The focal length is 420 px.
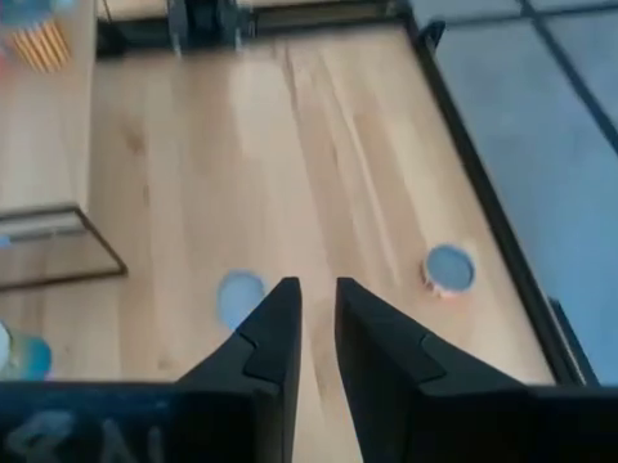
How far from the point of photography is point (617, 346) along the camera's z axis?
1.494 meters

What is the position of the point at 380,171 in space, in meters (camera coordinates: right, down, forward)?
(0.107, -0.092, 0.650)

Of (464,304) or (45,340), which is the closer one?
(45,340)

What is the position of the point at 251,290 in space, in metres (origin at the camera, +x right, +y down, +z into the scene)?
(-0.073, 0.073, 0.524)

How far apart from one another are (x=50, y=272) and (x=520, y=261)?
25.04 inches

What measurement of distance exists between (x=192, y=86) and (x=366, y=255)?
40.2 centimetres

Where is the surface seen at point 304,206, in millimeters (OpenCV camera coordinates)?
(-8, -37, 612)

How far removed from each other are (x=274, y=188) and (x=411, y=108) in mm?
275

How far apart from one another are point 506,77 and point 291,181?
174.8 cm

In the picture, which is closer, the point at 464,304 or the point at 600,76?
the point at 464,304

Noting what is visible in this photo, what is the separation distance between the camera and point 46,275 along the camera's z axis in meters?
0.527

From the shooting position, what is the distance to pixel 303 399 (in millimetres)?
500

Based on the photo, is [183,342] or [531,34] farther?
[531,34]

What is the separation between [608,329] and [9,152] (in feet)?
5.841

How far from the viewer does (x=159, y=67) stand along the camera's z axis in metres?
0.698

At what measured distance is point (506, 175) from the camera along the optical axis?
174.1cm

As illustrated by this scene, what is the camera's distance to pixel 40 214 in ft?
1.223

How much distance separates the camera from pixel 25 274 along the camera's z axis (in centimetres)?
52.5

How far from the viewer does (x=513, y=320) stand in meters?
0.568

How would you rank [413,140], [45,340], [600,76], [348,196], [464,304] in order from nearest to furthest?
1. [45,340]
2. [464,304]
3. [348,196]
4. [413,140]
5. [600,76]

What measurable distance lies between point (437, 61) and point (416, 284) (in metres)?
0.410

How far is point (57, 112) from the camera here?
0.460 meters

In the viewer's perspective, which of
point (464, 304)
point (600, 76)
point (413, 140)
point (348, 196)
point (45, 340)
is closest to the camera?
point (45, 340)
